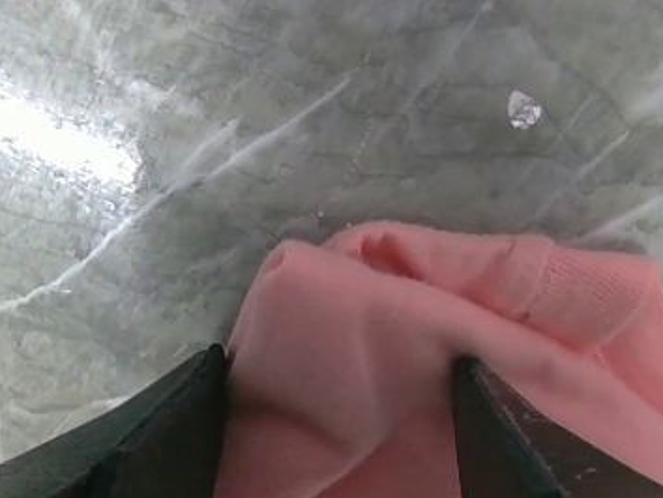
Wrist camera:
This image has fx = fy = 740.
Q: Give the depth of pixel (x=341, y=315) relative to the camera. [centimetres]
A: Roughly 14.0cm.
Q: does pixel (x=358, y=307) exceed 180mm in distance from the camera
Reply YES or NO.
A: NO
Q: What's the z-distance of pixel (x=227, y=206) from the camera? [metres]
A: Somewhere near 0.144m.
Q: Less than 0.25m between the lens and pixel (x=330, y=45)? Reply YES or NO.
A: YES
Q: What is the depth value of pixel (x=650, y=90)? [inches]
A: 5.4in from the camera.
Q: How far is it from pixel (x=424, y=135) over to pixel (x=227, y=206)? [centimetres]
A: approx 4.0cm
